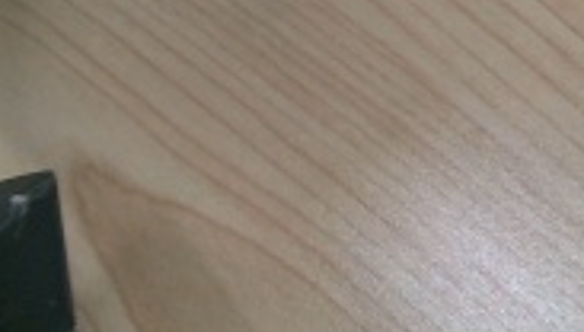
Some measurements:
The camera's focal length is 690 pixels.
The distance from the camera to the point at (78, 247) comes out to 105 mm.
In this image, the depth of the point at (27, 55) is roughly 120 mm.
The camera sees the point at (374, 135) at a depth of 109 mm.
Measured from the camera, the point at (87, 295) is 102 mm away.
The z-distance from the camera to the point at (36, 103) is 116 mm.
In this image, the depth of the point at (151, 78) is roughly 116 mm.
